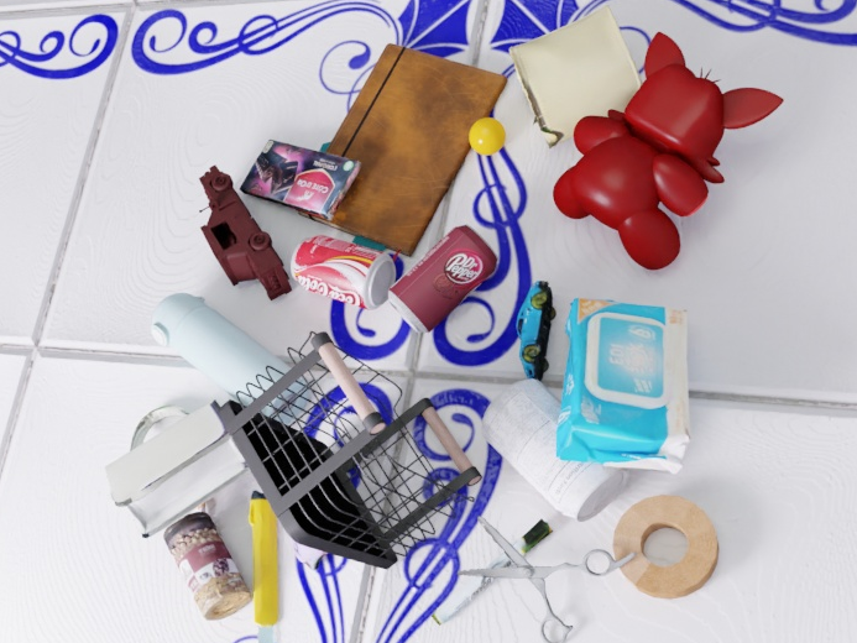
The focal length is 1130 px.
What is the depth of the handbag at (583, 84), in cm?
121.3
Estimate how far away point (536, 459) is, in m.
1.056
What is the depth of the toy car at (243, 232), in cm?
130.9
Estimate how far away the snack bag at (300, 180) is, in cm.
131.8
